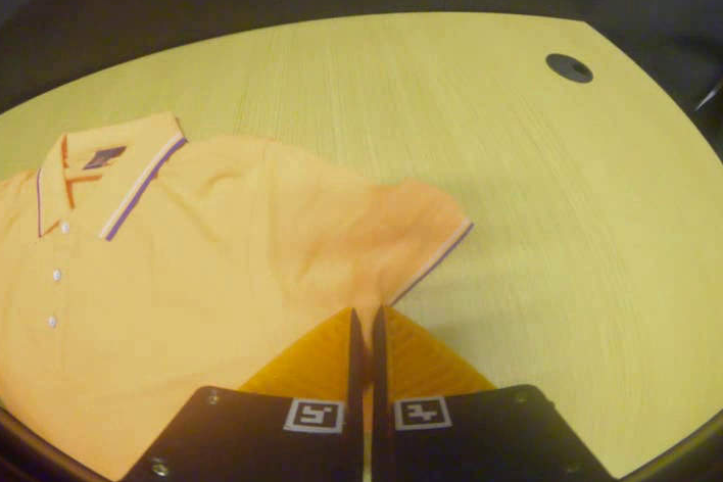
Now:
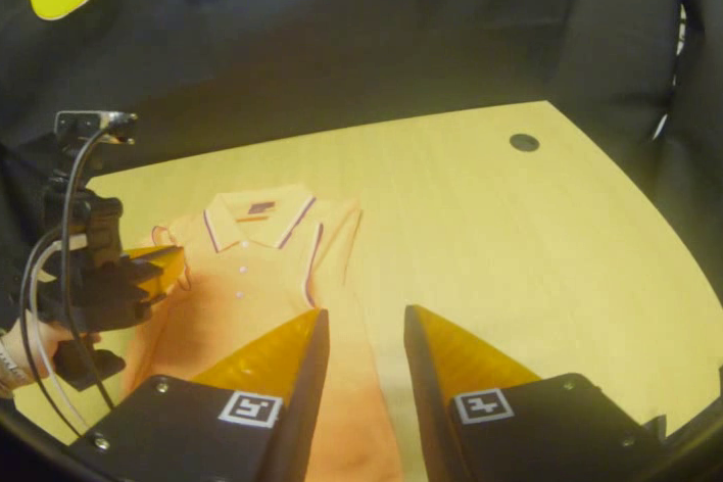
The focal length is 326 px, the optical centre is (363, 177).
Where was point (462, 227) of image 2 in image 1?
[458, 228]
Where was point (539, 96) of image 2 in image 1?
[582, 17]
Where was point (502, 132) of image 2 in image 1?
[535, 48]
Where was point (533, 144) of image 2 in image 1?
[581, 72]
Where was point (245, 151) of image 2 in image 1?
[127, 70]
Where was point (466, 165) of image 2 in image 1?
[469, 93]
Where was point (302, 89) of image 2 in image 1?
out of view
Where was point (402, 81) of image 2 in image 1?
out of view
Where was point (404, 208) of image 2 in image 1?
[335, 172]
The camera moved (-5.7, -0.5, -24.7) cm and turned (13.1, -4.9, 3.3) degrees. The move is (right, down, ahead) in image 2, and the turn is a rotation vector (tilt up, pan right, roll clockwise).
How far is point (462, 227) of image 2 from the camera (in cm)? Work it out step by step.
Same point in image 1: (458, 228)
Lens distortion: too large to triangulate
Depth ≈ 40.7 cm
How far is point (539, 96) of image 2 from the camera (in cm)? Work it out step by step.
Same point in image 1: (582, 17)
Lens distortion: too large to triangulate
Depth ≈ 61.6 cm
